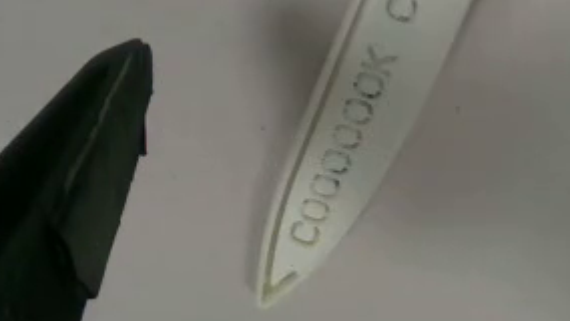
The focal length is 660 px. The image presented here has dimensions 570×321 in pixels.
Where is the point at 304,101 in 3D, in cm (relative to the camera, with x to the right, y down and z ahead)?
(0.6, -1.8, 19.4)

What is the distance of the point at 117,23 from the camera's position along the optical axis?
0.639 feet

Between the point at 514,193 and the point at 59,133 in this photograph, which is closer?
the point at 59,133

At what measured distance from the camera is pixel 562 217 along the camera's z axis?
192 mm

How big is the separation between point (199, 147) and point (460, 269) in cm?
8.7

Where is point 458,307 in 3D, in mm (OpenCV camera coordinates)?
(53, 45, 203)

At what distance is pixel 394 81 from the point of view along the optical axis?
0.183 metres

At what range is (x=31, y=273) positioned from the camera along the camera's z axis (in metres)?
0.080

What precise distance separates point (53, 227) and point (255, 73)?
115 mm

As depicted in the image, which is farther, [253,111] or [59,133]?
[253,111]

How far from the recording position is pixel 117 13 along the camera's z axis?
0.194 metres

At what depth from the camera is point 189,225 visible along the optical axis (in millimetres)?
207

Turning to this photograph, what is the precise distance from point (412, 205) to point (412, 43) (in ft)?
0.163

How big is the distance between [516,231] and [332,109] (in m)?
0.067

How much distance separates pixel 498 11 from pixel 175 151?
103 mm

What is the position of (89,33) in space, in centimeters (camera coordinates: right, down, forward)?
(-5.7, -3.8, 19.6)

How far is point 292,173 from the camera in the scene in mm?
196

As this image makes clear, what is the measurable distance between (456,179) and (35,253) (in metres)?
0.137

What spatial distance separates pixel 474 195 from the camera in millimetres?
194

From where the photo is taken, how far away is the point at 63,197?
0.088 m

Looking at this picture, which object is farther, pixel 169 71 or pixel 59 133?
pixel 169 71
